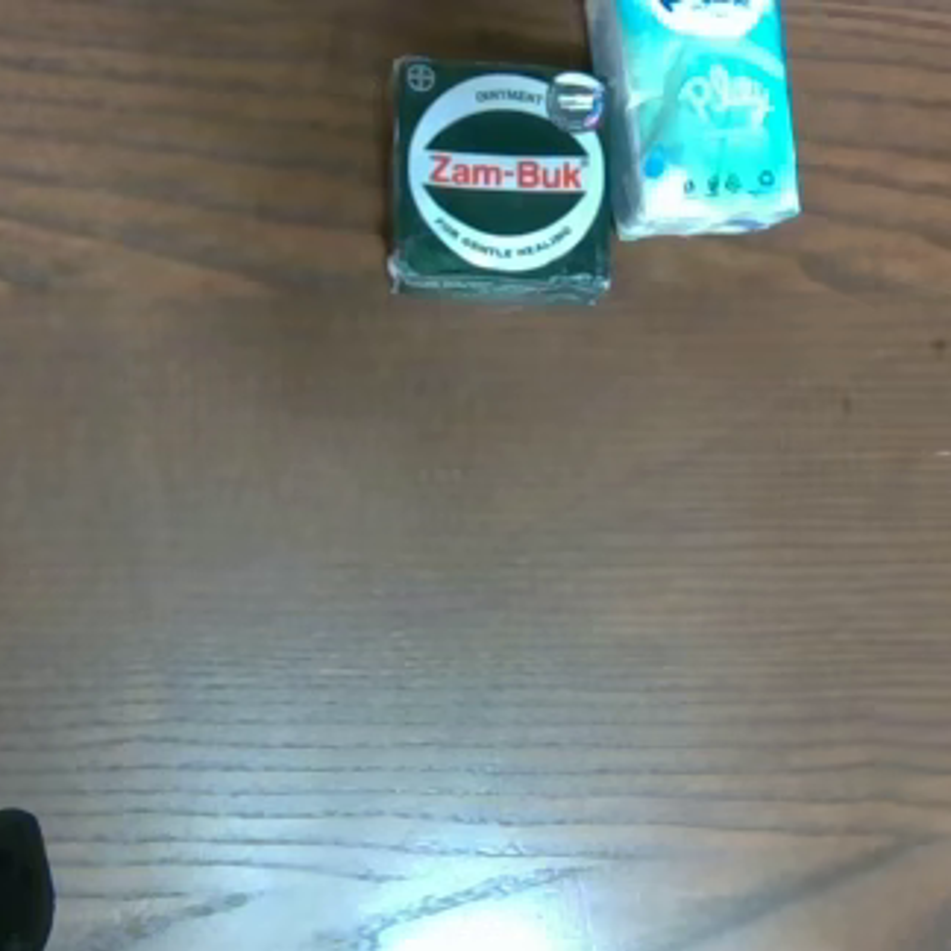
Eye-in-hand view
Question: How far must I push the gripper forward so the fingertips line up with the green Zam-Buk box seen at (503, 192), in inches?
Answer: 8.4 in

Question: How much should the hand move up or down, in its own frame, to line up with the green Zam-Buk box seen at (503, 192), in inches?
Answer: up: 1.6 in

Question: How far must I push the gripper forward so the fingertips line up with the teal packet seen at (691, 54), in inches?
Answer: 9.0 in

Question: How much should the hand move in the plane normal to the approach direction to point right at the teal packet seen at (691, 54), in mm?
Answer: right: 52 mm / up: 75 mm

